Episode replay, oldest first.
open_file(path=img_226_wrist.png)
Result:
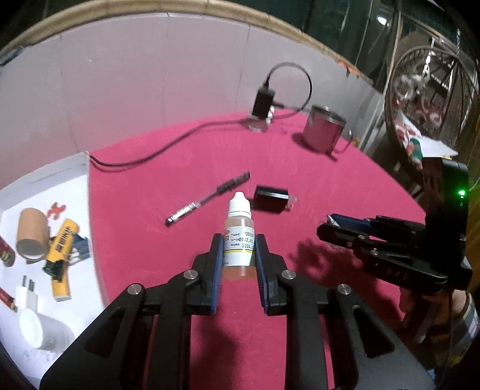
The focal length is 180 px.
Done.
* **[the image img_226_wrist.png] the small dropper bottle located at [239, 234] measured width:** 2.0 centimeters
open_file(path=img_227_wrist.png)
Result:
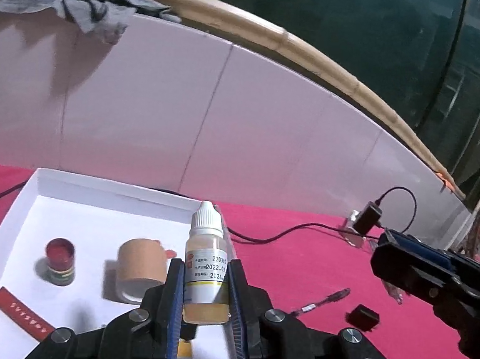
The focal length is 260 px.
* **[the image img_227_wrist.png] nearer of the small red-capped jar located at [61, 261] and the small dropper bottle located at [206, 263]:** The small dropper bottle
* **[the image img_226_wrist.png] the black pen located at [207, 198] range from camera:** 23.9 centimeters
